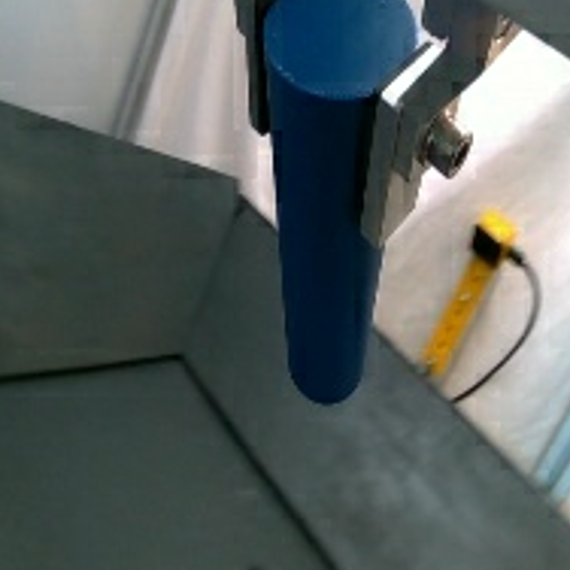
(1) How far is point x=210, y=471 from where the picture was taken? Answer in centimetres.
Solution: 52.4 cm
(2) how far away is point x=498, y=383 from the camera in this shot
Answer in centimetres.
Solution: 63.9 cm
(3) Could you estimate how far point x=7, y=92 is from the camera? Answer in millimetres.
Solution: 878 mm
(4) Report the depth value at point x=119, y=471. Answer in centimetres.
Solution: 46.0 cm
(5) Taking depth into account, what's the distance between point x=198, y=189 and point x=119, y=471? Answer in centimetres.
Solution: 33.1 cm
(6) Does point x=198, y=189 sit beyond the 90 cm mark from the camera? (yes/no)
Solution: no
